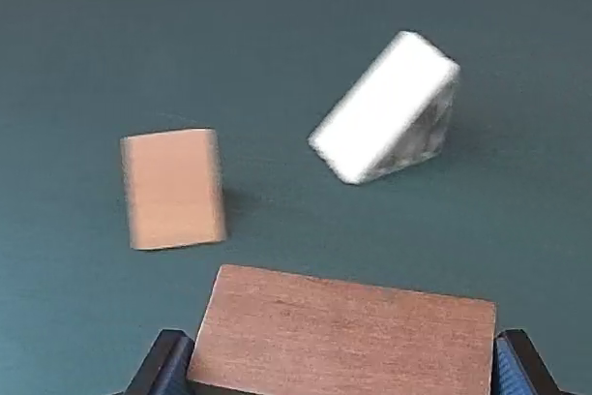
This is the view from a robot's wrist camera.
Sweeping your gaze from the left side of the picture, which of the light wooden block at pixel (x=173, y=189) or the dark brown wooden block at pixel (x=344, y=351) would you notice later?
The dark brown wooden block.
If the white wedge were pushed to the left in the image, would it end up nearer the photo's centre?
Yes.
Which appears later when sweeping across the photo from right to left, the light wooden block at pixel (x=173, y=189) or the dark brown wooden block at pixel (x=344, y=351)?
The light wooden block.
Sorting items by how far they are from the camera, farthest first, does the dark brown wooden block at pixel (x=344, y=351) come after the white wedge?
Yes.
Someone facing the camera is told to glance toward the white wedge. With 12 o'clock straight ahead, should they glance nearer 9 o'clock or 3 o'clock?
9 o'clock.
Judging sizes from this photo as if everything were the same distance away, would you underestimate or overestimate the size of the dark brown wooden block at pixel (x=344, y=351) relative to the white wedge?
Overestimate.
